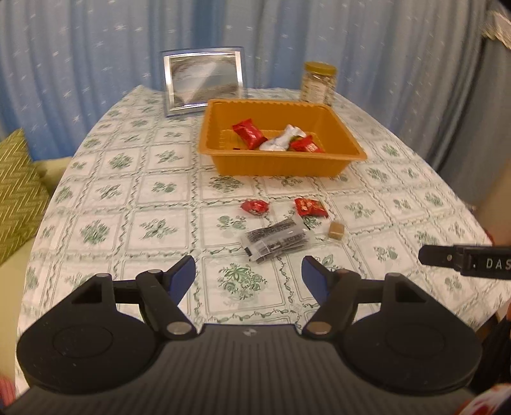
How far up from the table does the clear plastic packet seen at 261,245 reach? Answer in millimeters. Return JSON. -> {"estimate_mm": 21}
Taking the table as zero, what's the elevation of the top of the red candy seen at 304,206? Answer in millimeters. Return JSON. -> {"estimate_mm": 17}
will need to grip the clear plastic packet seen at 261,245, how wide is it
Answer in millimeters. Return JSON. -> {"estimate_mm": 36}
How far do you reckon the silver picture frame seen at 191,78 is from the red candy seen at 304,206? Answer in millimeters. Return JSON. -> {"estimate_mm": 424}
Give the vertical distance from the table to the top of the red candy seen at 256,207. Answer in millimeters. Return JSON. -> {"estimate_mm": 17}
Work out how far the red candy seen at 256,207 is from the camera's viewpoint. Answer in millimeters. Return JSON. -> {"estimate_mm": 318}
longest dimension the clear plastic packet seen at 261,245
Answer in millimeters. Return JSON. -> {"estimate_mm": 81}
